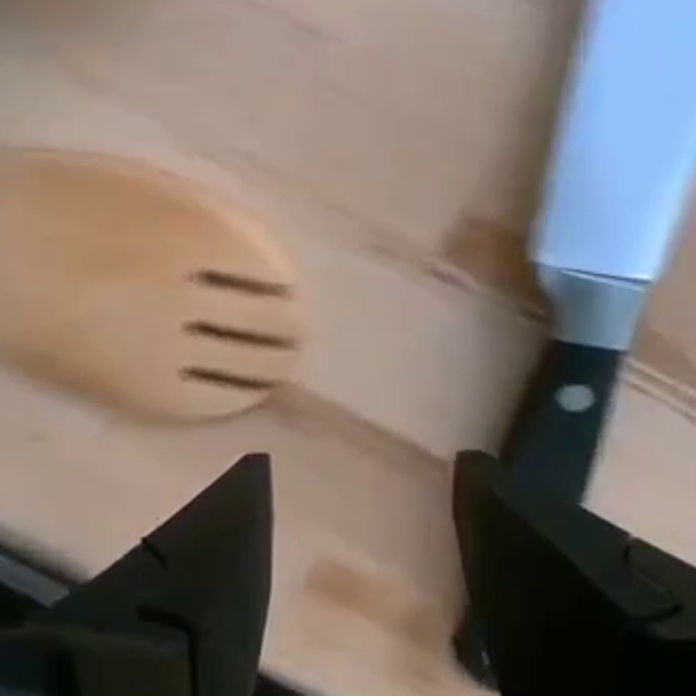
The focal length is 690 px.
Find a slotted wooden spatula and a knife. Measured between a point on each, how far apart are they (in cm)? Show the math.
Slotted wooden spatula: pixel (71, 253), depth ≈ 16.2 cm
Knife: pixel (665, 22), depth ≈ 11.8 cm
Offset in the image plane ≈ 12.3 cm
Depth offset = 16.2 − 11.8 = 4.4 cm
Straight-line distance = √(offset in the image plane² + depth offset²) = √(12.3² + 4.4²) = 13.1 cm
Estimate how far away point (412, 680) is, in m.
0.20
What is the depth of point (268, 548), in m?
0.10
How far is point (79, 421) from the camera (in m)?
0.19
